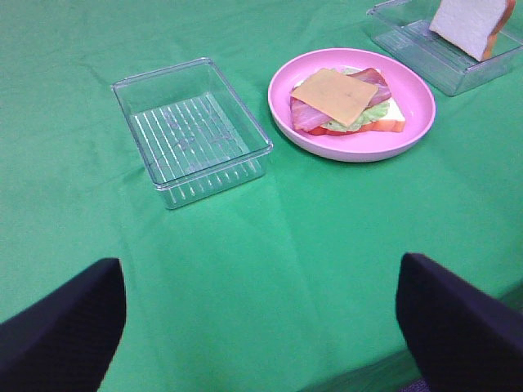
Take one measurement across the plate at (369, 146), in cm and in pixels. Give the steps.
Actual size ≈ 20.8 cm
Edge pixels: (269, 104), (435, 104)
Apparent size = 435 - 269 = 166 px
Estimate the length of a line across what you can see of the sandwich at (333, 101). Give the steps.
Actual size ≈ 13.5 cm
Edge pixels: (290, 103), (394, 100)
Apparent size = sqrt((394 - 290)^2 + (103 - 100)^2) = 104 px
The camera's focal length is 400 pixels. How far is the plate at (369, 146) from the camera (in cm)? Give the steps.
Distance from the camera = focal length * actual size / apparent size = 400 * 20.8 / 166 = 50.1 cm
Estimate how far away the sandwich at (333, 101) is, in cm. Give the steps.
Distance from the camera = focal length * actual size / apparent size = 400 * 13.5 / 104 = 51.9 cm
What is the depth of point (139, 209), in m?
0.44
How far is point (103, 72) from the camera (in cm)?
59.9
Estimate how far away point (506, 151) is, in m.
0.50
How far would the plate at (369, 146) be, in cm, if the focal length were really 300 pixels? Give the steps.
Distance from the camera = focal length * actual size / apparent size = 300 * 20.8 / 166 = 37.6 cm
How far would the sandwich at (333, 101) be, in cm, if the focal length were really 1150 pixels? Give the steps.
Distance from the camera = focal length * actual size / apparent size = 1150 * 13.5 / 104 = 149.3 cm
